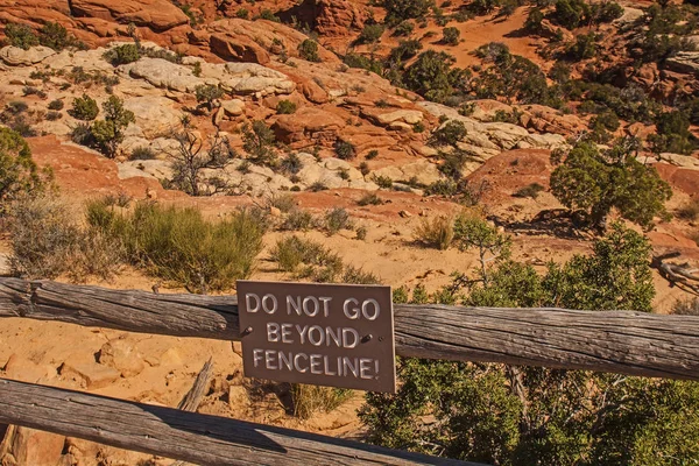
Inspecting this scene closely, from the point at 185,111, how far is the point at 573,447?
917 inches

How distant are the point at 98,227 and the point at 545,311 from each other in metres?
6.47

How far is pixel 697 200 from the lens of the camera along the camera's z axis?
55.0ft

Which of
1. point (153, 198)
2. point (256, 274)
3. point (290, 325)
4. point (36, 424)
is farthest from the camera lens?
point (153, 198)

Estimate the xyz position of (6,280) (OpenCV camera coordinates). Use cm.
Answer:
(-204, 28, 325)

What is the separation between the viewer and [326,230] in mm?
10312

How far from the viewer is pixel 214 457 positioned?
2.62 m

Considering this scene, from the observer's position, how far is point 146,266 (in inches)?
272

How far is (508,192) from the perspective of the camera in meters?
16.5

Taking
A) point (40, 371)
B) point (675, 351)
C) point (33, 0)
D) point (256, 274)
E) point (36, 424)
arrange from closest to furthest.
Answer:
point (675, 351), point (36, 424), point (40, 371), point (256, 274), point (33, 0)

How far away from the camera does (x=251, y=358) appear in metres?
2.42

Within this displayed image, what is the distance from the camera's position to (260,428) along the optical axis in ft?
8.61

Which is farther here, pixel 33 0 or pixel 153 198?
pixel 33 0

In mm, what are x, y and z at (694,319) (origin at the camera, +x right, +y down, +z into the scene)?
(1231, 309, 1955)

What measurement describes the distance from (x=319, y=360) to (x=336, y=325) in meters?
0.18

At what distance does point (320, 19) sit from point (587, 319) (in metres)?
43.3

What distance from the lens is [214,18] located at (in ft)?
136

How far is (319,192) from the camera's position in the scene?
15.9 m

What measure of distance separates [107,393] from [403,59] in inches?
1417

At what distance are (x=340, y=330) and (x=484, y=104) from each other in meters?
28.6

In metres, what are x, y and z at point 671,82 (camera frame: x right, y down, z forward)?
(18.92, -8.86, 32.22)

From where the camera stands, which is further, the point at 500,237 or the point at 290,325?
the point at 500,237

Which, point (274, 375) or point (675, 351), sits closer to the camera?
point (675, 351)
